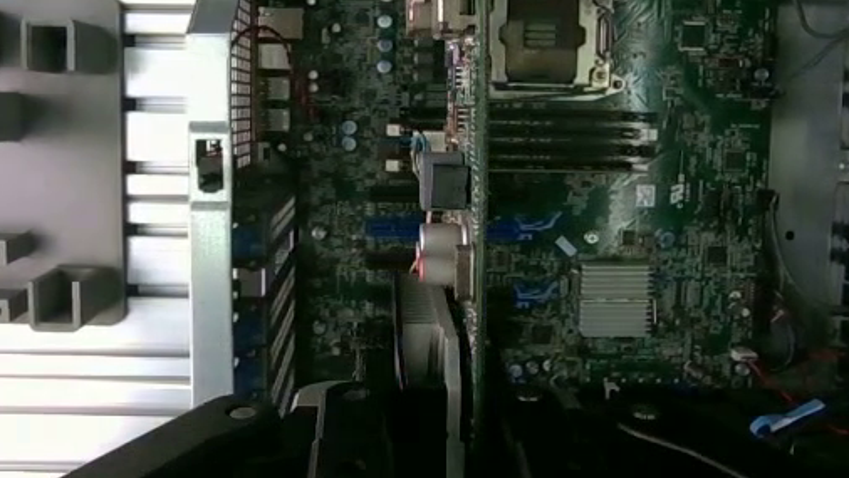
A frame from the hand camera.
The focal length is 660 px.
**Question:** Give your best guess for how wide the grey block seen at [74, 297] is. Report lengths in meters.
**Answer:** 0.057 m.

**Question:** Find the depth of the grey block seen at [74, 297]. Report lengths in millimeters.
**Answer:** 377 mm.

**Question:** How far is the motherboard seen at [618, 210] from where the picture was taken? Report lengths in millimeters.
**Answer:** 398 mm.

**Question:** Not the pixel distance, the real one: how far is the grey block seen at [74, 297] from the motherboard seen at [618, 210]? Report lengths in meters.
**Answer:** 0.323 m.

